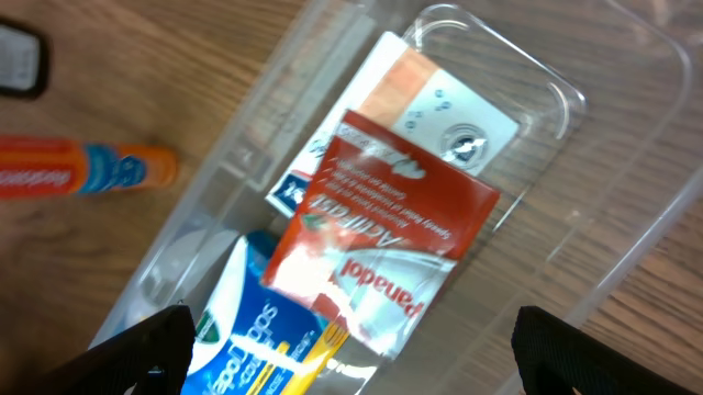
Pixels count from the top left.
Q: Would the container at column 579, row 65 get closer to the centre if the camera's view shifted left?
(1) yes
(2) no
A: 2
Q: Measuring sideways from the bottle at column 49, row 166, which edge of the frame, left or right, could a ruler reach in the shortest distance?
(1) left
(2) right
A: 1
